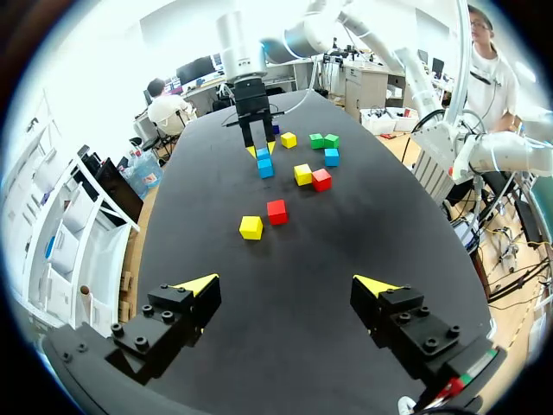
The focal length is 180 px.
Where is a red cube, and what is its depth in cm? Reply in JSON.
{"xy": [277, 212], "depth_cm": 31.2}
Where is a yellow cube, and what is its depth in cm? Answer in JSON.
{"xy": [252, 225], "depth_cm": 30.2}
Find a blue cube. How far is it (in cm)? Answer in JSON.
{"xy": [331, 153], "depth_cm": 39.2}
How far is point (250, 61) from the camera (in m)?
0.273
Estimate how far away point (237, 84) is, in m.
0.311
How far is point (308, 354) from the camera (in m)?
0.191
